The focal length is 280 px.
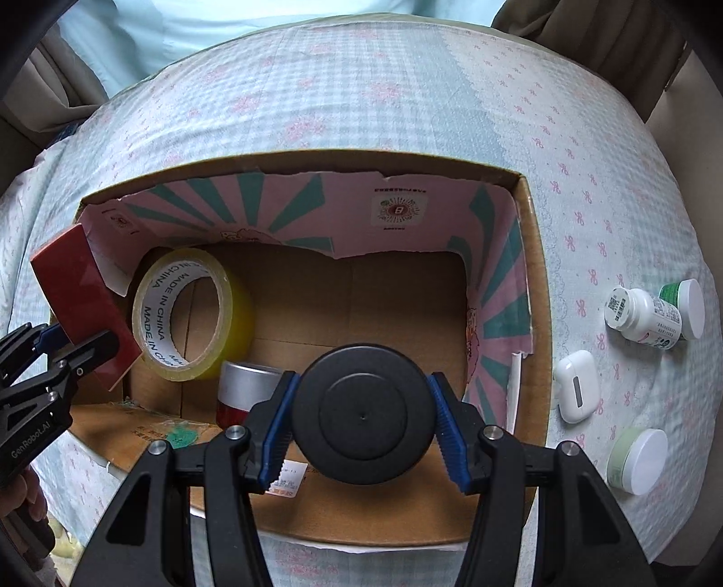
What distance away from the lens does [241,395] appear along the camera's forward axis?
0.474 feet

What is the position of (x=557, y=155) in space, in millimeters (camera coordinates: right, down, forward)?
(220, -172, 218)

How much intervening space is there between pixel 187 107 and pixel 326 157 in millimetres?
364

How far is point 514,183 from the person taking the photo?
0.361ft

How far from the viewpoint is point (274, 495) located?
0.105 meters

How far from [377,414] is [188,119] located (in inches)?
16.48

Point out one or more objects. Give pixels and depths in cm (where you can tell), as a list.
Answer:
- white lid (687, 307)
- white earbud case (576, 386): 16.6 cm
- bed (362, 90): 24.4 cm
- black round cap (364, 416): 8.6 cm
- white pill bottle (642, 316)

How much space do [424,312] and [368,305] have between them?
40 mm

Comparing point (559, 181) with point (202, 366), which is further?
point (559, 181)

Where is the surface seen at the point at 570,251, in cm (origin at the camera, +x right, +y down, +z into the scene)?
(19.3, -5.3, 19.9)

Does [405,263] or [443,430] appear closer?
[443,430]

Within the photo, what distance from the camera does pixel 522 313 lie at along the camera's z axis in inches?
4.21

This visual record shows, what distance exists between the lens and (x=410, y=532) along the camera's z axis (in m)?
0.085

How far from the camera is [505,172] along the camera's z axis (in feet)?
0.353

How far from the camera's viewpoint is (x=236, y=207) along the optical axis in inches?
6.01

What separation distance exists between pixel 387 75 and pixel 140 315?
1.192 feet

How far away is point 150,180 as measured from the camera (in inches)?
4.79

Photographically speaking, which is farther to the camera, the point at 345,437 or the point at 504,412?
the point at 504,412
